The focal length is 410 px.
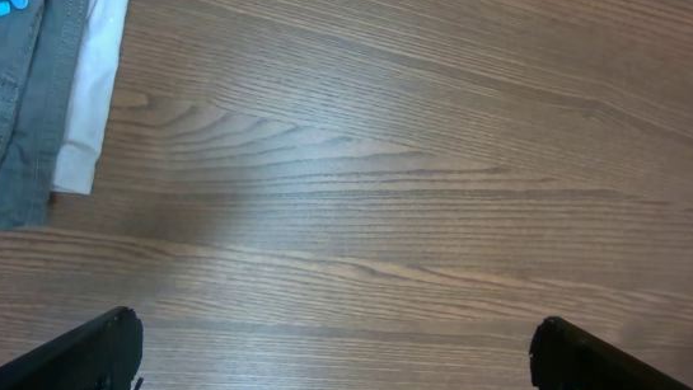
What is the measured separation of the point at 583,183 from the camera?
0.51 m

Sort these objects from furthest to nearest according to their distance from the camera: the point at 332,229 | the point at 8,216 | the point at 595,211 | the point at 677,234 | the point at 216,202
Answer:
the point at 677,234, the point at 595,211, the point at 332,229, the point at 216,202, the point at 8,216

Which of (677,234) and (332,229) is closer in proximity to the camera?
(332,229)

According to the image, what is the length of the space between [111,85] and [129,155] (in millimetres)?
59

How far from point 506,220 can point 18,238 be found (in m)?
0.47

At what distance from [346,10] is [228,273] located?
0.902 ft

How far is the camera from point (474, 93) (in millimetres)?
447

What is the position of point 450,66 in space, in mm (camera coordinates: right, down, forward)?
(110, -136, 435)

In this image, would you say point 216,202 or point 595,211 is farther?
point 595,211

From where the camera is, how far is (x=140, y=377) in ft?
1.20

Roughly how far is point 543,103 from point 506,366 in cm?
31.1

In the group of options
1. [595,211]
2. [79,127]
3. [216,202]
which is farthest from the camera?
[595,211]

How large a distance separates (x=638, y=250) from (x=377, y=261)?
37.0 cm

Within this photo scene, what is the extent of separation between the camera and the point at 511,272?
0.48 m

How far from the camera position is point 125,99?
343 mm

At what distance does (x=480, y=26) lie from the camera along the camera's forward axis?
44.2 cm

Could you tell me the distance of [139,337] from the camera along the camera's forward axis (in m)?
0.09

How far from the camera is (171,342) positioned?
0.37m

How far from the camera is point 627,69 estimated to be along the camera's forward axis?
512mm

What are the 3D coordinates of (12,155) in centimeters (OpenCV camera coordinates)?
(-23.5, -2.8, 28.3)

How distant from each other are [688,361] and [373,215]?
0.53 meters

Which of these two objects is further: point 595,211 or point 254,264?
point 595,211

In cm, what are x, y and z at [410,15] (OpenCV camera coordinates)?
(6.4, -18.2, 41.6)
